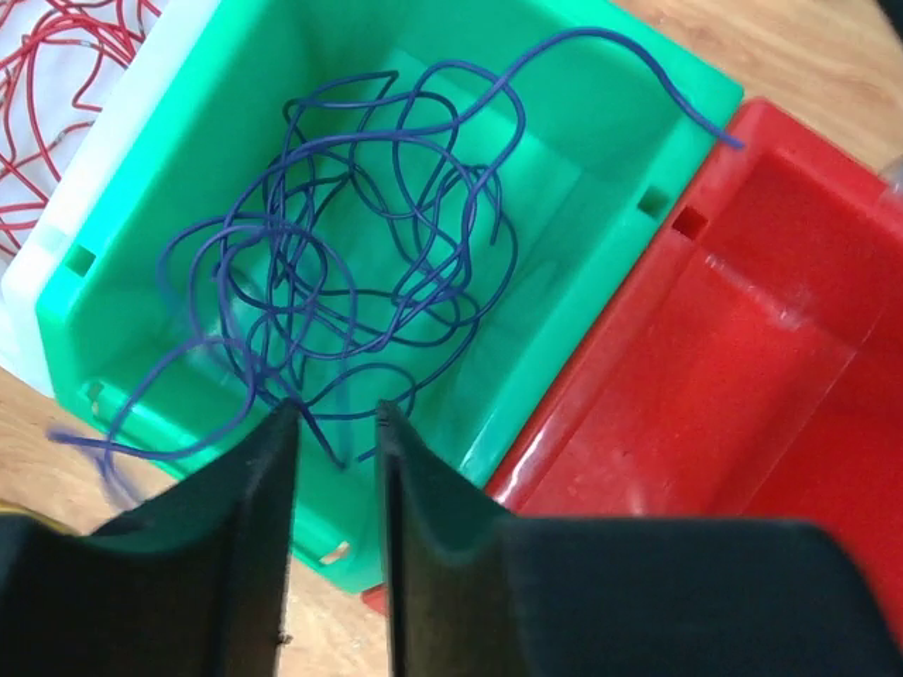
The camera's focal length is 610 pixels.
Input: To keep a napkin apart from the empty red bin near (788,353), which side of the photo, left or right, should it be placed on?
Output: left
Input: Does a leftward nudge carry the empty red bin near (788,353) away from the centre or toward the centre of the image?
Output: toward the centre
